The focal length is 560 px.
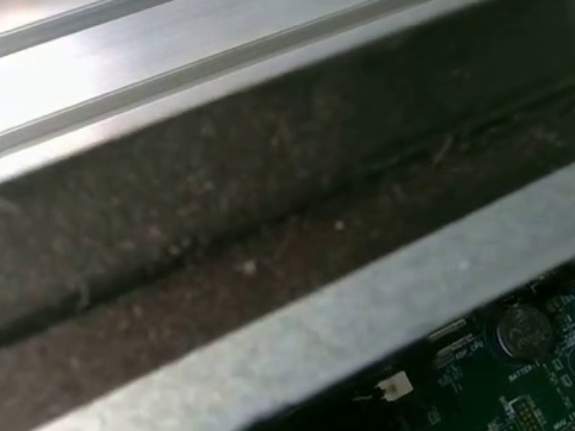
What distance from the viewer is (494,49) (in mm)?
39

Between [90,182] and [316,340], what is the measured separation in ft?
0.052

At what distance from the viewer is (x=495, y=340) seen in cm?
19.0

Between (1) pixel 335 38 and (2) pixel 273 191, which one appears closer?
(2) pixel 273 191

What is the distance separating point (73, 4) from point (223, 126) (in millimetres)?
222

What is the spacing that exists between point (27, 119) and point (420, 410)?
0.177 meters

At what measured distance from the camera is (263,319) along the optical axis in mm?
32

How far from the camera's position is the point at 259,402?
0.031m

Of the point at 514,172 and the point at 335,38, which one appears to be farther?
the point at 335,38

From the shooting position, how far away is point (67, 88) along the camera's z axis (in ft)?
0.699

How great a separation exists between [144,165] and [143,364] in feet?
0.037

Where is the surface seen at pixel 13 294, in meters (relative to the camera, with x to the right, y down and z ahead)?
(-0.015, 0.004, 0.028)

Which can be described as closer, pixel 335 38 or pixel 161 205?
pixel 161 205

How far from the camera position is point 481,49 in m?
0.038

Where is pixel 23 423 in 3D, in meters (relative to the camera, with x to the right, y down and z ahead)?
(-0.014, 0.011, 0.028)

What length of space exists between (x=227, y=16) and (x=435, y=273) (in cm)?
22.0

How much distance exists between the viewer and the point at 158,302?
31 mm

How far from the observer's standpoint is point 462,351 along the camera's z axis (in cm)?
19.0

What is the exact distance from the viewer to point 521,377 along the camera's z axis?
192 mm

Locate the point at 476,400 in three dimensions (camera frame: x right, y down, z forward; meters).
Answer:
(0.063, 0.063, 0.186)

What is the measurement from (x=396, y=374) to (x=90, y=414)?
5.94 inches
